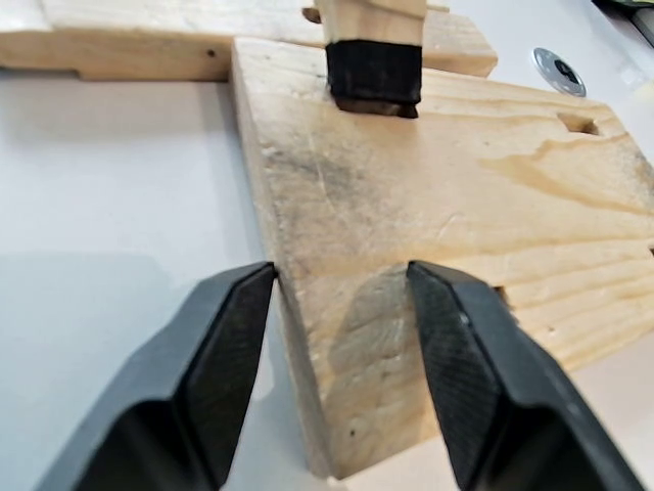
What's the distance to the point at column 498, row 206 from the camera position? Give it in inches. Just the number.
5.1

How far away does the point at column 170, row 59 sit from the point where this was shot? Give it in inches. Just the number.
5.1

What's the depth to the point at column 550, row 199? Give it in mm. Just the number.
142

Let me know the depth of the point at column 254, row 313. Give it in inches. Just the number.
3.2

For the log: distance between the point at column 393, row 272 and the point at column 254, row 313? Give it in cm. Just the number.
4.6

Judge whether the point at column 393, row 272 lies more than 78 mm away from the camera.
Yes.

